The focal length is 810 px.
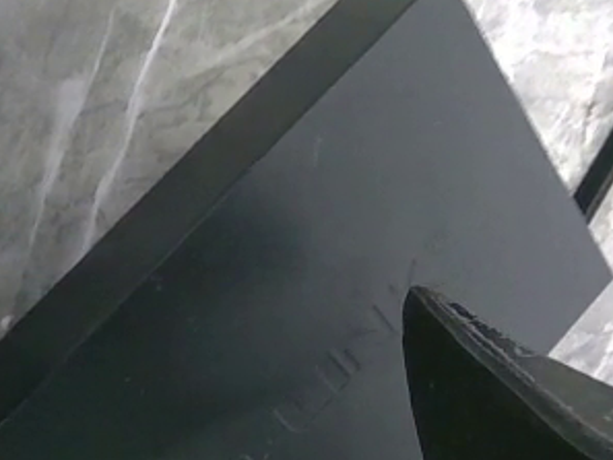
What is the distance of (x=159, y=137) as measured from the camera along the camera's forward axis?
0.166 m

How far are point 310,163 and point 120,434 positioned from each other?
0.207ft

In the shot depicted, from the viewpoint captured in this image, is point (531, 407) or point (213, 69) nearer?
point (531, 407)

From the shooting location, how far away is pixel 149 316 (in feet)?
0.487

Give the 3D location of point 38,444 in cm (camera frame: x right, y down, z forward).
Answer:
(-4.9, 3.9, 14.3)

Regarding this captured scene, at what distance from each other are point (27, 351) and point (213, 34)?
0.243 ft

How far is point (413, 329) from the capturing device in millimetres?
145

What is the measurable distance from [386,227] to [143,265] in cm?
5.3

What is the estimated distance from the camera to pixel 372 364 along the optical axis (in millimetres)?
181

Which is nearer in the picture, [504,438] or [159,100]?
[504,438]

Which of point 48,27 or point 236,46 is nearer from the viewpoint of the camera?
point 48,27

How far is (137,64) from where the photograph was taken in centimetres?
15.9

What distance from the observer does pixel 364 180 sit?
165mm

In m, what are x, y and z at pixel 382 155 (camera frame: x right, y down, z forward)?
(0.015, -0.015, 0.166)

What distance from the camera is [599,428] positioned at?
0.087m

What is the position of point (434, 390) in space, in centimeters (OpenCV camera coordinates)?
(2.0, 2.5, 13.0)

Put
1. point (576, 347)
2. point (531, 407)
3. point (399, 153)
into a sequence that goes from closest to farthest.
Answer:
point (531, 407) < point (399, 153) < point (576, 347)

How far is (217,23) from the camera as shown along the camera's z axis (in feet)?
0.545

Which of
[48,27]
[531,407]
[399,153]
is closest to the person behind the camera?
[531,407]

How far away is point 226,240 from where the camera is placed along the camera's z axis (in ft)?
0.502

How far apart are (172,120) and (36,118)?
29 millimetres

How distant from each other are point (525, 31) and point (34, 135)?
0.128 meters
